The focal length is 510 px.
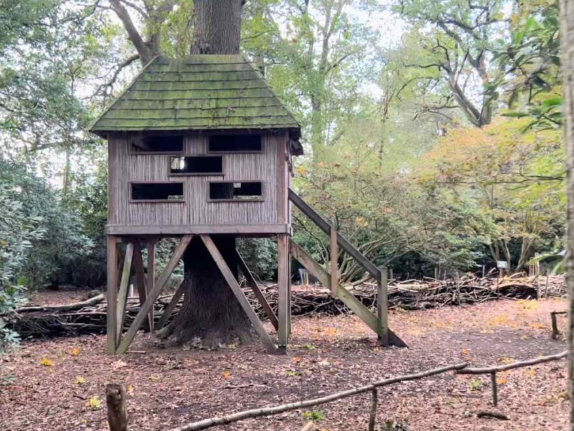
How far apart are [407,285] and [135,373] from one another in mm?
10616

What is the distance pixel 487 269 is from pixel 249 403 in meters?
20.1

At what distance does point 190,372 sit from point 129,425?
2457 mm

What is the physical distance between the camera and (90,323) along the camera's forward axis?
11537 millimetres

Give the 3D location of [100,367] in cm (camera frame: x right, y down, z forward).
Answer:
(-305, 248, 831)

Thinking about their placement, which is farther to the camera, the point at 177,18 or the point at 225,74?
the point at 177,18

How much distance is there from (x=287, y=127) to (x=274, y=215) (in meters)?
1.59

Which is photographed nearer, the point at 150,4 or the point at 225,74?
the point at 225,74

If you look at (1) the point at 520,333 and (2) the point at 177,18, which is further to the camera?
(2) the point at 177,18

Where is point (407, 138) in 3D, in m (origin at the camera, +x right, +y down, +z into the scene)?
(5.01, -3.21, 21.53)

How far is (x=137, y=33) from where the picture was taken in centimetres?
1779

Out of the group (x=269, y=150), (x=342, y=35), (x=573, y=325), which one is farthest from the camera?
(x=342, y=35)

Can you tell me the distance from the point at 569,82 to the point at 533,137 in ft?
16.6

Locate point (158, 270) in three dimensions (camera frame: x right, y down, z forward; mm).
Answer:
(-4378, 1876, 17267)

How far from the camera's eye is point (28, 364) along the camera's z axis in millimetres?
8569

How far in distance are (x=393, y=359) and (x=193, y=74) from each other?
258 inches

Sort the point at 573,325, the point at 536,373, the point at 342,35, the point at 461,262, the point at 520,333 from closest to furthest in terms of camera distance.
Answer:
the point at 573,325 < the point at 536,373 < the point at 520,333 < the point at 461,262 < the point at 342,35

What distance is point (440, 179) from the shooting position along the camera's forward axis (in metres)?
10.8

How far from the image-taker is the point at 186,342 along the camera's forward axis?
984 cm

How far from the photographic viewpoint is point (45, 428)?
5521 millimetres

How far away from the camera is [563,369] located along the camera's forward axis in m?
7.78

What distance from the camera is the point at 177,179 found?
9260 mm

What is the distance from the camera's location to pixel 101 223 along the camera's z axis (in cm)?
1835
